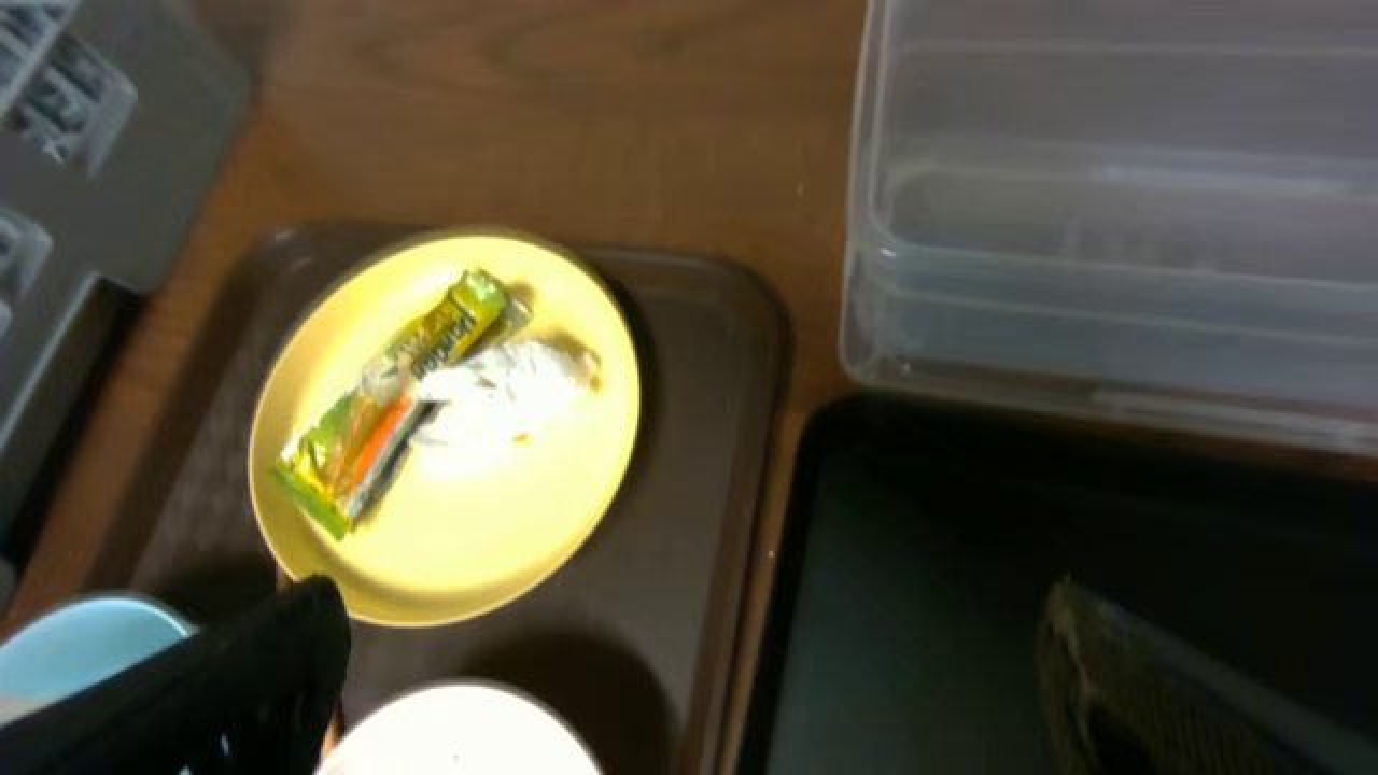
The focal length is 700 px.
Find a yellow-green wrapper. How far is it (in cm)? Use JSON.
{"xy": [336, 466], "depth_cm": 31.3}
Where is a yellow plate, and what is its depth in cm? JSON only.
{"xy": [466, 537], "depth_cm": 30.9}
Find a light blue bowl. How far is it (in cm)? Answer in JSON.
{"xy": [108, 631], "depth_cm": 28.2}
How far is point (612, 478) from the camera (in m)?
0.297
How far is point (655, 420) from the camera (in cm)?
32.1
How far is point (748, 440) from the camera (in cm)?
31.0
